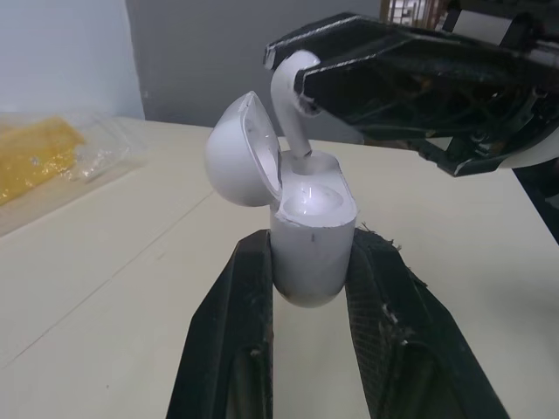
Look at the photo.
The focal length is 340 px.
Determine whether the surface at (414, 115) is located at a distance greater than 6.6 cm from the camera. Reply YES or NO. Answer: YES.
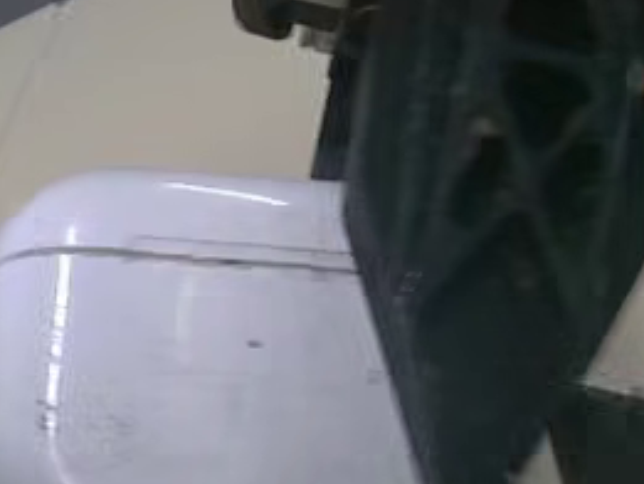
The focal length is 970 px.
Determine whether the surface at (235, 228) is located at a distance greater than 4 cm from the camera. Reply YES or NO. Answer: YES.
